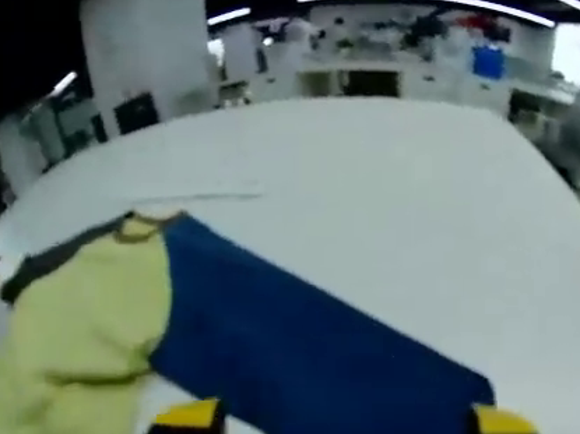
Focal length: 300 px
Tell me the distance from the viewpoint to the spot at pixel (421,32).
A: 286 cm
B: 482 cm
B
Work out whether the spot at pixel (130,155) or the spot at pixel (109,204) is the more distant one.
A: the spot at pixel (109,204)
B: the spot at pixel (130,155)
B
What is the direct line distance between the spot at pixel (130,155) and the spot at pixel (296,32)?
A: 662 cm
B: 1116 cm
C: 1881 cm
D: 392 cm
D
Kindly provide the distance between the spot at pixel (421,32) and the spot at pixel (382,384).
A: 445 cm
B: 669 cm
B
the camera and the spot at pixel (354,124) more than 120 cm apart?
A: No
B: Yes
A
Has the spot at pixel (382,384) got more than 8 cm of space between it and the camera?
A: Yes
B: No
A
